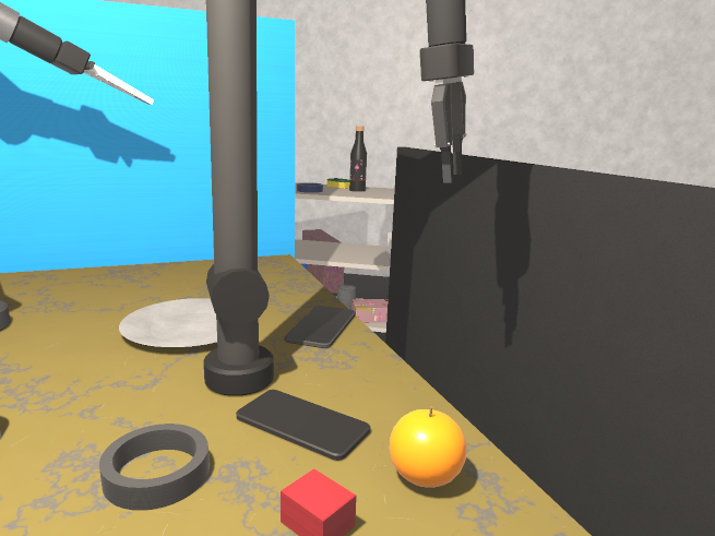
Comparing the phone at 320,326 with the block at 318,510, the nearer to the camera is the block.
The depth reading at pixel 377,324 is 190 cm.
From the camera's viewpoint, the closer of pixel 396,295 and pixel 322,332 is pixel 322,332.
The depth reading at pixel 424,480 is 47 cm.
